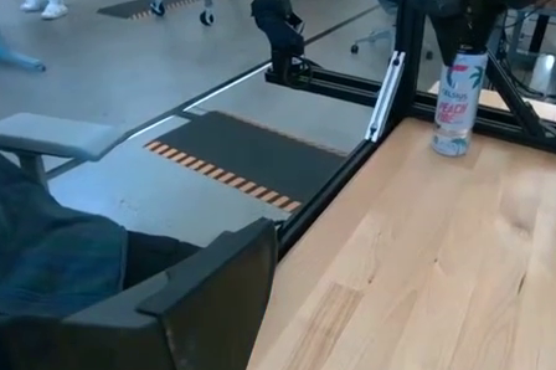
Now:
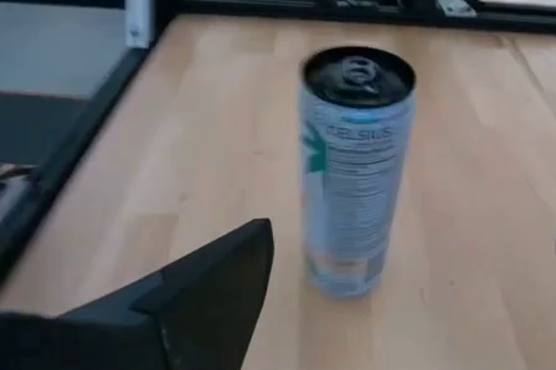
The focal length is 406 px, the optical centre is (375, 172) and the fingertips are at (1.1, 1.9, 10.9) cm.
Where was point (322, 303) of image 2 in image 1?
out of view
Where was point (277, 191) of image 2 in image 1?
[442, 303]
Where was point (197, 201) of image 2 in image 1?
[379, 288]
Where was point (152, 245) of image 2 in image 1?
[337, 313]
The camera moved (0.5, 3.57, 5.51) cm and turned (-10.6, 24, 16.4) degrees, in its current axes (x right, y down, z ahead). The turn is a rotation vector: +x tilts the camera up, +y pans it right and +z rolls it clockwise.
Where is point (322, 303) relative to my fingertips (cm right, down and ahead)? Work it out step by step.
Match in image 1: out of view, so can't triangulate
Estimated depth ≈ 26.8 cm
Right of the camera = (x − centre x) × depth ÷ focal length = (322 − 375) × 26.8 ÷ 406 = -3.5 cm
Down from the camera = (y − centre y) × depth ÷ focal length = (303 − 172) × 26.8 ÷ 406 = 8.6 cm
Offset = (right, down, depth) − fingertips = (-3.5, 8.6, 26.8) − (1.1, 1.9, 10.9) = (-4.6, 6.7, 15.9) cm
Would the fingertips close on that exact spot? no
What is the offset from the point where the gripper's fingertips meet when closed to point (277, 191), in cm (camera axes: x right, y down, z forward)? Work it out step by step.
Match in image 1: (442, 303)
Lens distortion: small
Corrected for the turn = (442, 303) rotated by (10.6, -24, -16.4) degrees = (295, 225)
Parallax in y = 225 − 191 = 34 px
Pixels from centre = 225 − 172 = 53 px
Depth = (focal length × move down − pixels from centre × move ahead) ÷ parallax = (406 × 3.57 − 53 × 5.51) ÷ 34 = (1449.42 − 292.03) ÷ 34 = 1157.39 ÷ 34 = 34.0 cm
Right of the camera = (x − centre x) × depth ÷ focal length = (277 − 375) × 34.0 ÷ 406 = -8.2 cm
Down from the camera = (y − centre y) × depth ÷ focal length = (191 − 172) × 34.0 ÷ 406 = 1.6 cm
Offset = (right, down, depth) − fingertips = (-8.2, 1.6, 34.0) − (1.1, 1.9, 10.9) = (-9.3, -0.3, 23.1) cm
Would the fingertips close on that exact spot? no
